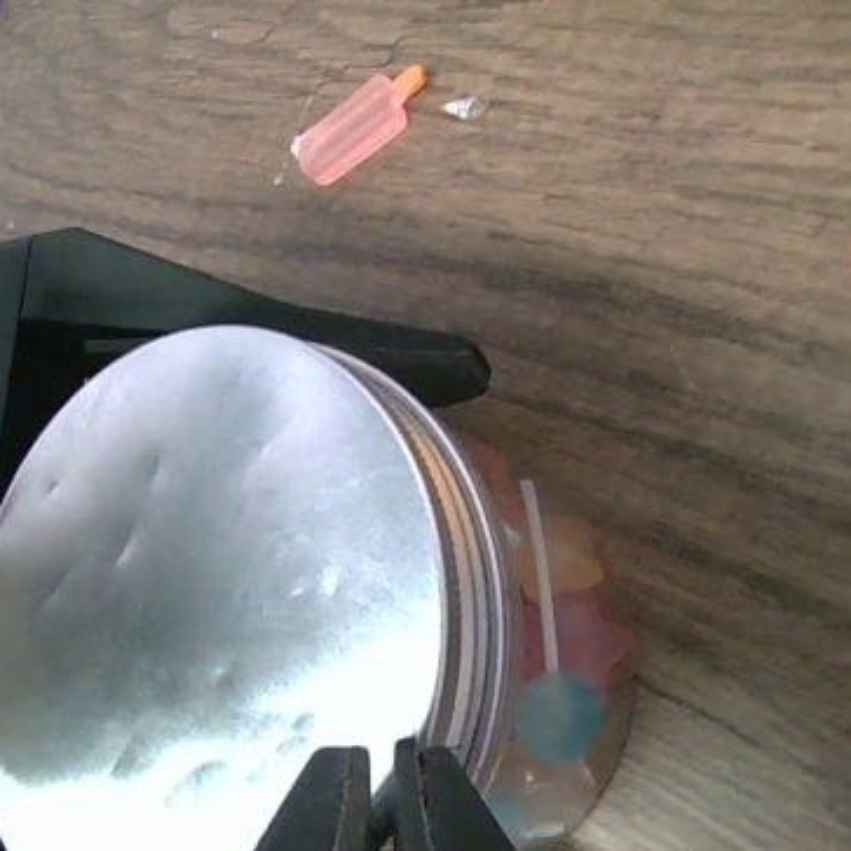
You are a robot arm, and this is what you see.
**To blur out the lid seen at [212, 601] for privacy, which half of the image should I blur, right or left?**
left

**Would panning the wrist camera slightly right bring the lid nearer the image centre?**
no

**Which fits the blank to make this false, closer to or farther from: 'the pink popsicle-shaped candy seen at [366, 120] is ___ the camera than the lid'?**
closer to

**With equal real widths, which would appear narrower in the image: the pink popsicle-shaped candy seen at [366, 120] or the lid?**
the pink popsicle-shaped candy

